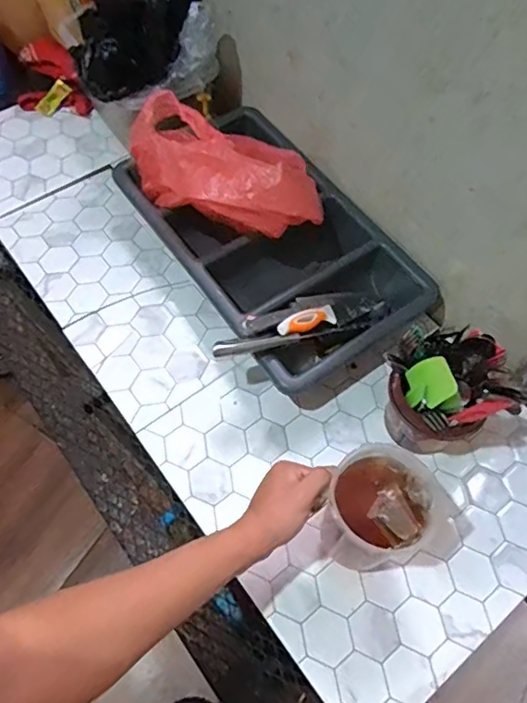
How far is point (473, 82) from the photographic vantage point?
626 millimetres

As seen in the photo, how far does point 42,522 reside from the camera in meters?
1.427

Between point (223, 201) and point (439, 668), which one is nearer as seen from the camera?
point (439, 668)

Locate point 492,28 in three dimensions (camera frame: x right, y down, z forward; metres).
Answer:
(0.242, -0.341, 0.571)

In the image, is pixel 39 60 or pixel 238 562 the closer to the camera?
pixel 238 562

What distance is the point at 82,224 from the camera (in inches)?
38.30

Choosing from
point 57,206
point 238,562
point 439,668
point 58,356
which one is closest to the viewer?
point 238,562

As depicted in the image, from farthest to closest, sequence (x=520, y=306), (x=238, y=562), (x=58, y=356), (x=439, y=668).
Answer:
(x=58, y=356)
(x=520, y=306)
(x=439, y=668)
(x=238, y=562)

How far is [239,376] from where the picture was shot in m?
0.837

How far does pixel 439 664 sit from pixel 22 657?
0.499 meters

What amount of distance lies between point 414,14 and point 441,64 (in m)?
0.070

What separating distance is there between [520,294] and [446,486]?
0.286 metres

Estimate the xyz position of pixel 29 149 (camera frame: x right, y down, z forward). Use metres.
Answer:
(-0.453, -0.390, 1.045)

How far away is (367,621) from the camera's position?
0.681m

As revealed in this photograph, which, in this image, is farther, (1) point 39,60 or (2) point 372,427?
(1) point 39,60

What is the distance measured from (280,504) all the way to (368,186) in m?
0.530

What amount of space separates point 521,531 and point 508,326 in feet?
0.932

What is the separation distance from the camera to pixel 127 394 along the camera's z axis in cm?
81.6

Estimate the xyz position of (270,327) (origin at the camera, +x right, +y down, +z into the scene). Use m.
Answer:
(0.009, -0.032, 0.735)

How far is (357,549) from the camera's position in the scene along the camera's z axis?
0.626m

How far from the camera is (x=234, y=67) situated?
945 mm

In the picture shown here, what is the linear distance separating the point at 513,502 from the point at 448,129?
516mm

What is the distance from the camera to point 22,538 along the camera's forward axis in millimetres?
1410
